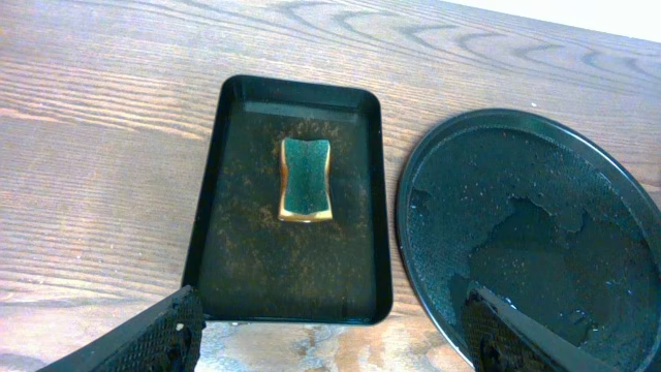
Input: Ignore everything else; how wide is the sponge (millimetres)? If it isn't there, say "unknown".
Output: 52
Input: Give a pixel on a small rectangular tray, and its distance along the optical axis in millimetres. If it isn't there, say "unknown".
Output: [238, 257], 336 millimetres
